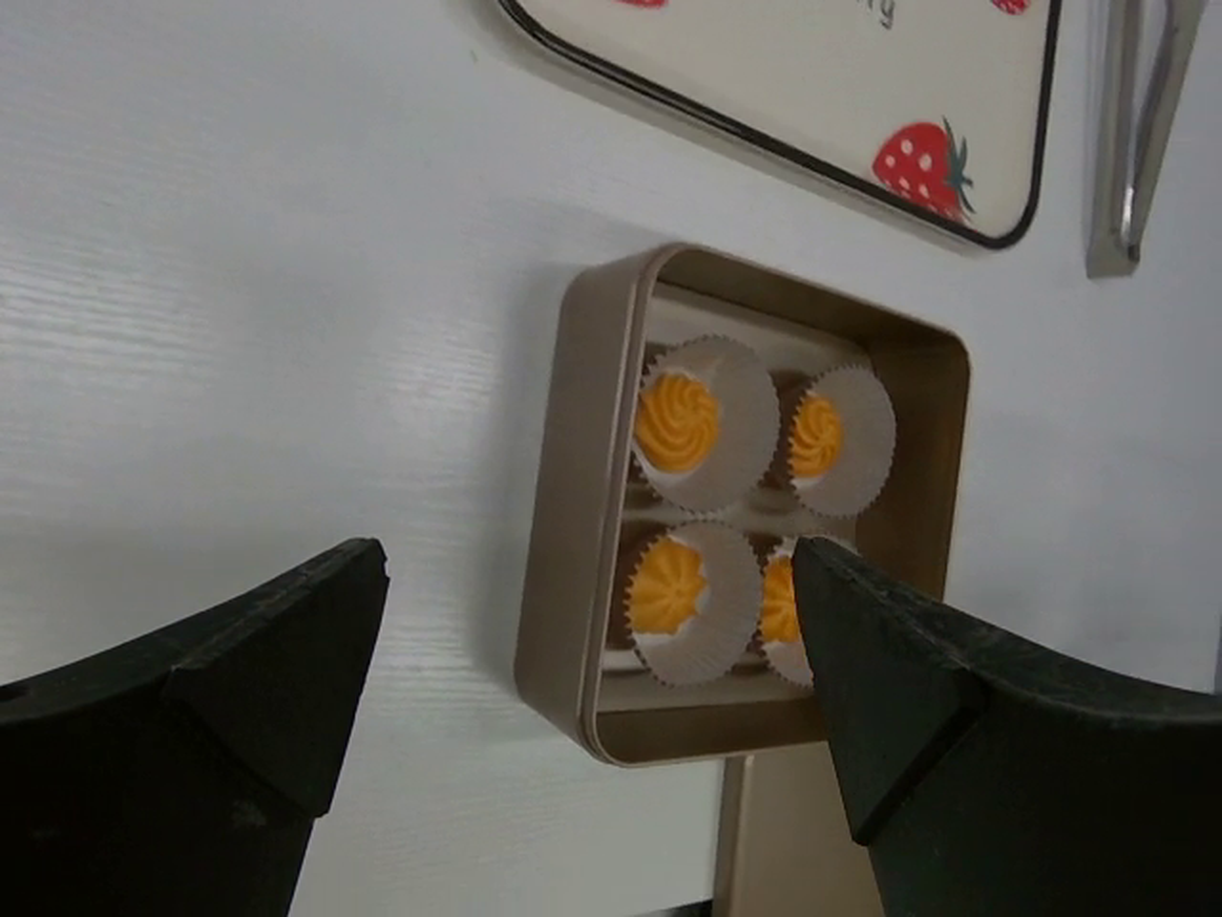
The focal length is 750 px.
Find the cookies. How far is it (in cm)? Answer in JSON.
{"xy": [676, 421], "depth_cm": 30.9}
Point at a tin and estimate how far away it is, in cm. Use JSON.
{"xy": [558, 516], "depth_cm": 27.5}
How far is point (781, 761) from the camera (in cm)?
36.2
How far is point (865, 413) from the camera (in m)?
0.350
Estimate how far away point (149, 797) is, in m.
0.074
